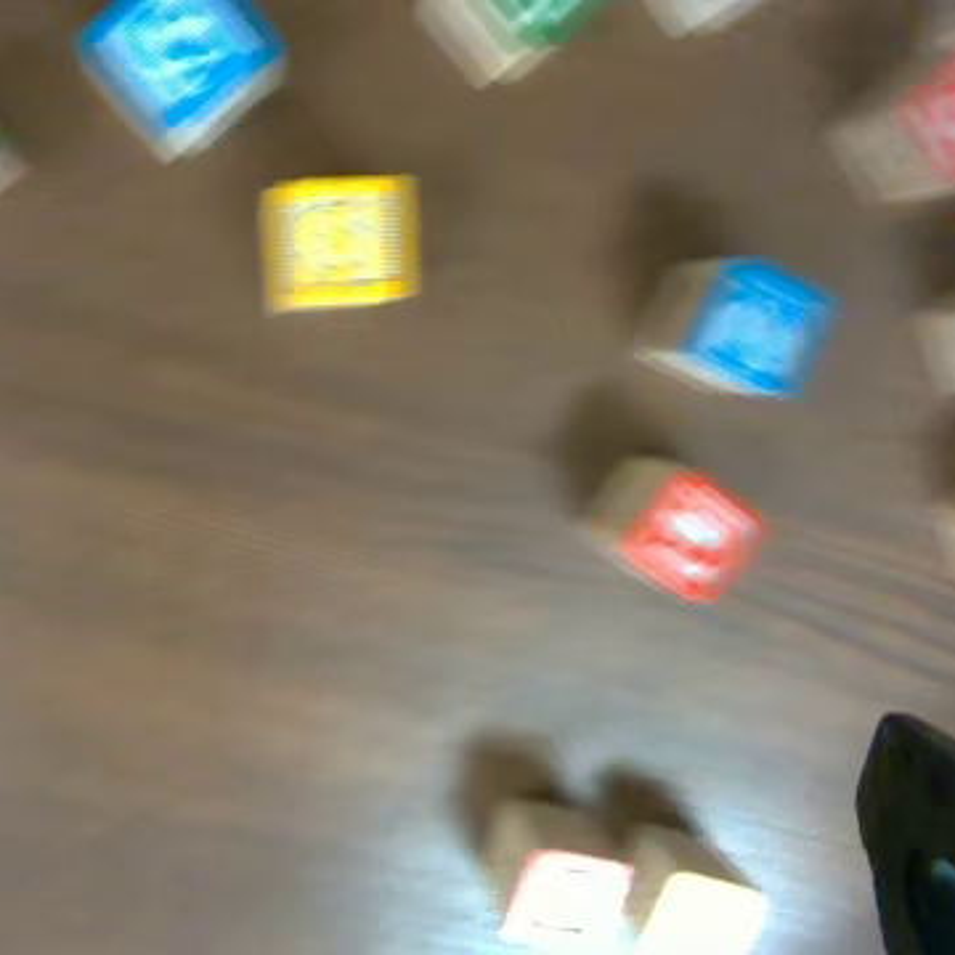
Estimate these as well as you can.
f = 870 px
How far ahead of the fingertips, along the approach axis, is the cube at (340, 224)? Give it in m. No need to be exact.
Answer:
0.15 m
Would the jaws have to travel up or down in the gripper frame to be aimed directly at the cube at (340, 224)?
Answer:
up
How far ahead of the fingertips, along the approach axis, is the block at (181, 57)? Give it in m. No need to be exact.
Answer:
0.16 m
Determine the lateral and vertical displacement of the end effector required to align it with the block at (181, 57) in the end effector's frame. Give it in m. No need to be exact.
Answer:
left 0.05 m / up 0.07 m
